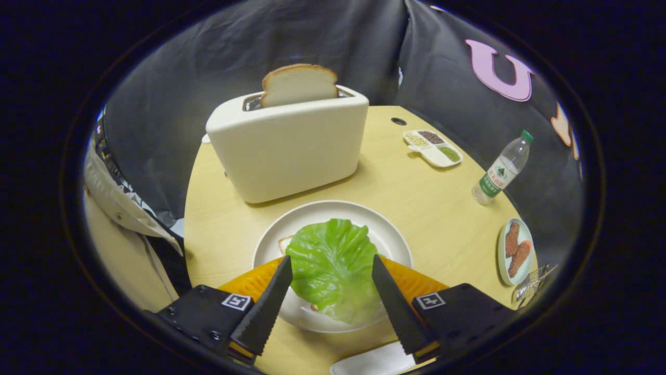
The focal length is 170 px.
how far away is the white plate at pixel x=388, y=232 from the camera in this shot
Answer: 223 mm
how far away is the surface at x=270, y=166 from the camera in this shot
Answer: 205 mm
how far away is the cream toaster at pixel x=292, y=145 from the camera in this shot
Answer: 189 mm
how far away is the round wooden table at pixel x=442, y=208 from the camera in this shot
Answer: 290 mm
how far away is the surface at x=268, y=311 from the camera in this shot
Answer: 69 mm
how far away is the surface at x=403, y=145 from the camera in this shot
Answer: 406 mm
